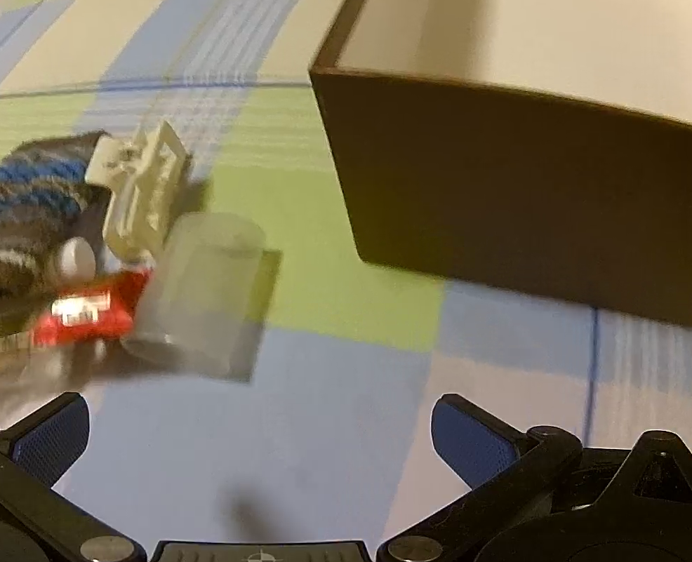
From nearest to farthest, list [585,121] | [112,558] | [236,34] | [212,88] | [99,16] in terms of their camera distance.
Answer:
1. [112,558]
2. [585,121]
3. [212,88]
4. [236,34]
5. [99,16]

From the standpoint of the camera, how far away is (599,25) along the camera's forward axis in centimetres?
32.8

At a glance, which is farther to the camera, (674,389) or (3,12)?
(3,12)

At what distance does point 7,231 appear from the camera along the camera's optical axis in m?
0.24

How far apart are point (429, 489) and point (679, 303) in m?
0.14

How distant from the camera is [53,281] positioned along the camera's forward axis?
9.87 inches

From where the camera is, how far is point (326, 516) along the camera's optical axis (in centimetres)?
19.8

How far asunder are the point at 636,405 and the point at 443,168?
0.14 m

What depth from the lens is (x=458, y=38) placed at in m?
0.34

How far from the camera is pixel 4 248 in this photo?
234 mm

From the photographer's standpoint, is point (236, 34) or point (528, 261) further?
point (236, 34)

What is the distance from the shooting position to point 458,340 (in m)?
0.23

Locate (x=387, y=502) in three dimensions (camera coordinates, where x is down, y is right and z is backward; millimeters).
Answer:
(89, 19, -198)

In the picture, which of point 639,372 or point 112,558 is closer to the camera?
point 112,558

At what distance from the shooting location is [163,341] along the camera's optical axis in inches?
8.85

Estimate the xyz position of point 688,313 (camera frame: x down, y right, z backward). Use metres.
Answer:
(0.015, 0.160, -0.205)

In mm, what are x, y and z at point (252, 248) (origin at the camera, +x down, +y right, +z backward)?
(-16, -47, -260)

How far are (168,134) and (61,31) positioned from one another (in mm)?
310

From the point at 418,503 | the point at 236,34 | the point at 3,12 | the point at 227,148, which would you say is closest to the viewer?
the point at 418,503

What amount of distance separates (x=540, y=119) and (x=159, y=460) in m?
0.20

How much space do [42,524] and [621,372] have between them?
8.92 inches

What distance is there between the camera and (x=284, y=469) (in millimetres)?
210

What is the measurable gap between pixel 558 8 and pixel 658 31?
0.275 ft
